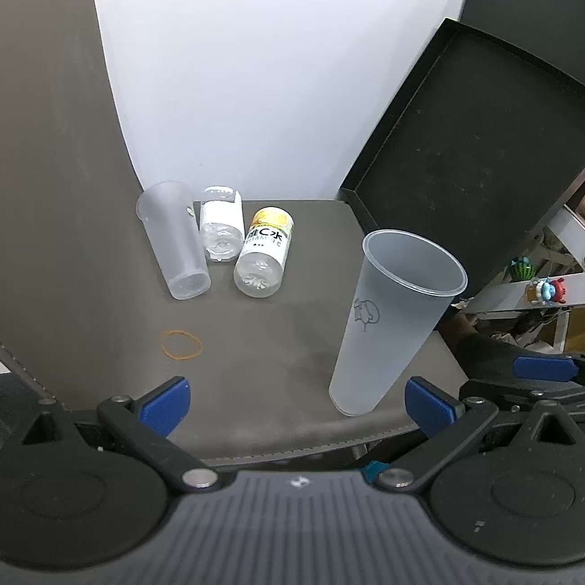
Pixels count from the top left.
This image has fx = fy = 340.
Stretching a string straight from the camera to each, which of the yellow bottle seen at 264,251 or the big frosted cup seen at 386,324 needs more string?
Answer: the yellow bottle
An arrow in the image starts at the big frosted cup seen at 386,324 and ends at the white bottle seen at 221,229. Ignoring vertical movement, which way does it point, left or right?
Answer: left
With view-space z negative in front of the camera, would the big frosted cup seen at 386,324 or the small cup seen at 174,240 have a z of smaller magnitude? Answer the small cup seen at 174,240 or the big frosted cup seen at 386,324.
Answer: the big frosted cup
To get rid of the part of the black tray seen at 483,157 with a single half-width crop, which side should I cut away, left or right?
Answer: right
Which side should I shove the big frosted cup seen at 386,324 from, left or right, so it slides out of the frame across the closer side edge?
Answer: left
Would 'it's to the left of the small cup seen at 174,240' be a correct hint for locating the yellow bottle seen at 264,251 in this photo?
Answer: no
